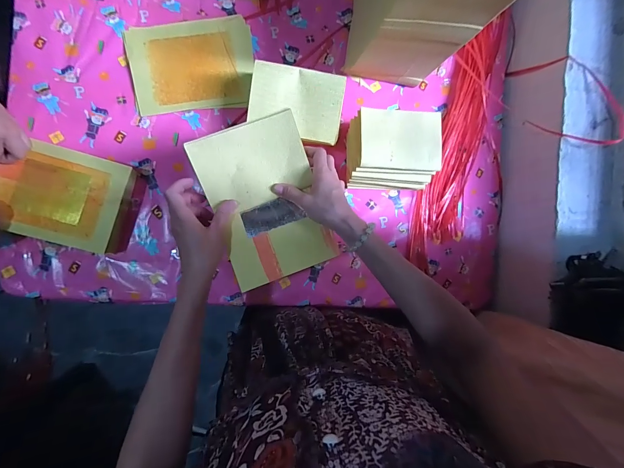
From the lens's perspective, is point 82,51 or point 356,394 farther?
point 82,51

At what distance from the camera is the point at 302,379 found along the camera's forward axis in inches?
12.81

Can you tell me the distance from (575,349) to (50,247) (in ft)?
2.913

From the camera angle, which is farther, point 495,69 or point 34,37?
point 495,69

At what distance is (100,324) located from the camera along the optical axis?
1402 millimetres

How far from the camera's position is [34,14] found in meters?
0.542

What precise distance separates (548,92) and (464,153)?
0.179 meters

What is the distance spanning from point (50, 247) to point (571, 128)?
0.987 m

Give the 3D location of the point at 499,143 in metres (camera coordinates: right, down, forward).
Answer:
(0.420, -0.202, 0.682)

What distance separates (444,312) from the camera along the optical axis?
365 mm

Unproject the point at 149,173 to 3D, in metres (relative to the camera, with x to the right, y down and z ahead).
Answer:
(-0.310, -0.116, 0.582)

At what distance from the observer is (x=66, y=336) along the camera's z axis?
4.248 feet

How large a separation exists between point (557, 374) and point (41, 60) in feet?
3.246

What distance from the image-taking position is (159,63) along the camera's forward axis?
583 millimetres

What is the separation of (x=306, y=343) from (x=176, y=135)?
456 mm

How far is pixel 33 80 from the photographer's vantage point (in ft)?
1.788

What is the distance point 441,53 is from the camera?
0.558 meters

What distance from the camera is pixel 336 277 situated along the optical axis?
0.640 meters

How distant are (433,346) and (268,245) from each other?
25.5 centimetres

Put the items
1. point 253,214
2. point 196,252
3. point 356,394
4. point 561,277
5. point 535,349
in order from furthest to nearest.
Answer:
point 561,277 → point 535,349 → point 253,214 → point 196,252 → point 356,394

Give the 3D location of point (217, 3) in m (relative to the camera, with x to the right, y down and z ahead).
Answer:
(-0.186, -0.454, 0.600)

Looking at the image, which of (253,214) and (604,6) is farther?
(604,6)

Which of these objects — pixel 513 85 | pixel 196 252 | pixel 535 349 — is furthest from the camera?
pixel 513 85
